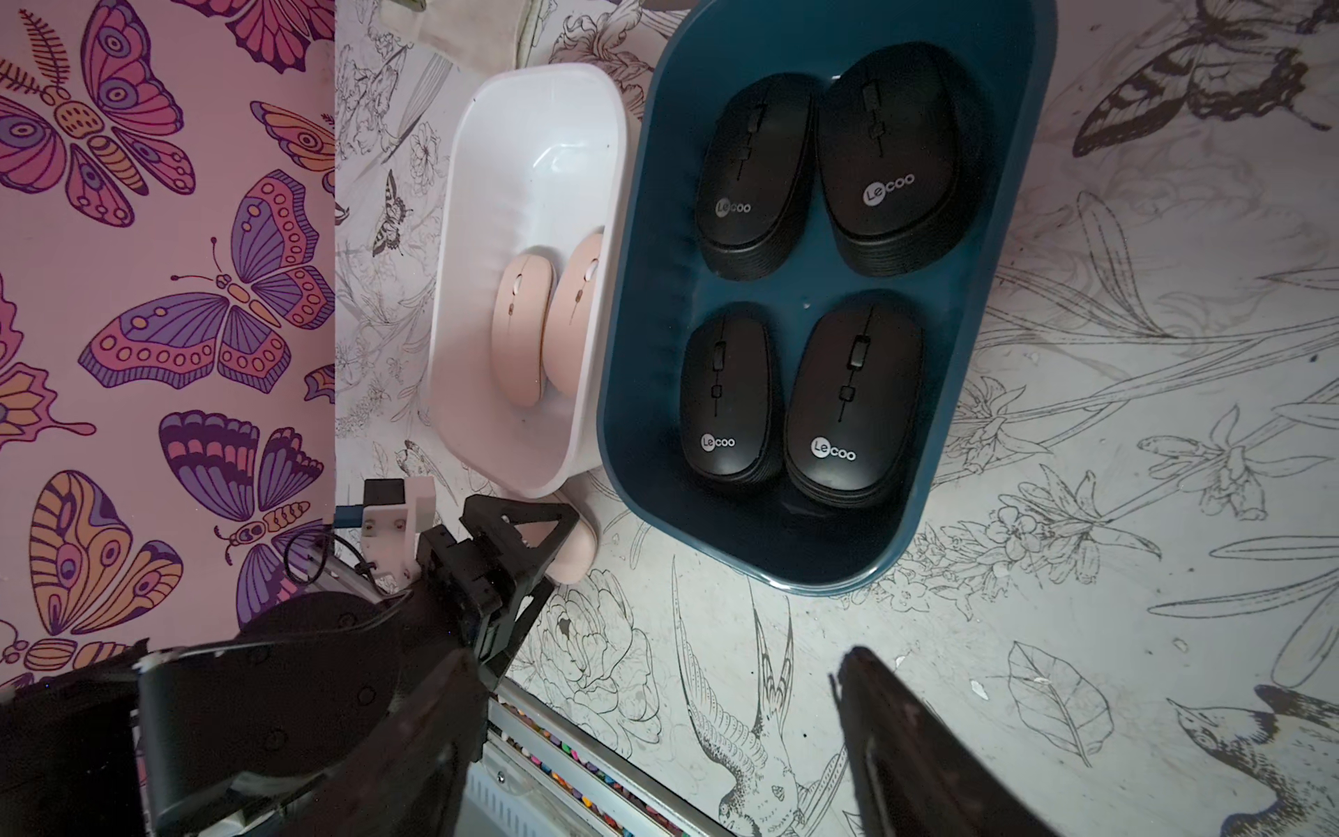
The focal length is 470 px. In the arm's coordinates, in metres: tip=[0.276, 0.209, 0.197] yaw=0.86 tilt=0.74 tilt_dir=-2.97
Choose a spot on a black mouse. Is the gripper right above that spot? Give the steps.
Black mouse: pixel (858, 379)
Spot straight below the gripper: (859, 516)
Gap right in the image ~ 0.001 m
Gap up in the image ~ 0.063 m
Image right, in the arm's axes = (cos(yaw), sin(yaw)) = (cos(0.86), sin(0.86)) = (0.652, 0.758)
Image up, in the arm's axes = (-sin(yaw), cos(yaw)) = (-0.758, 0.652)
Move = gap right * image right + gap up * image up = 0.001 * (0.652, 0.758) + 0.063 * (-0.758, 0.652) = (-0.047, 0.042) m
New position = tip + move = (0.276, 0.209) + (-0.047, 0.042) = (0.229, 0.251) m
Distance to move = sqrt((-0.047)**2 + 0.042**2) = 0.063 m
Lined up (within 0.02 m)? 0.063 >= 0.02, so no
